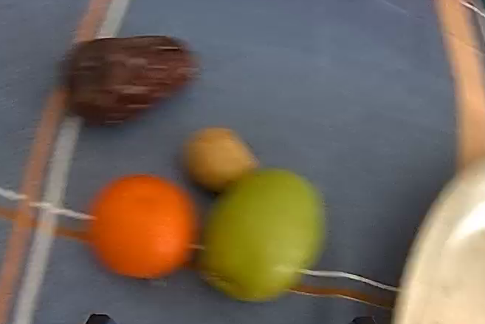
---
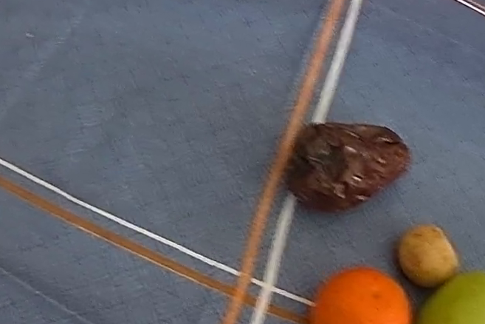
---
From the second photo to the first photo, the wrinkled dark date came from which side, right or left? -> Right
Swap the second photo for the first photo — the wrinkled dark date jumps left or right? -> Left
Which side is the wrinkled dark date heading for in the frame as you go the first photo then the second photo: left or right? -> Right
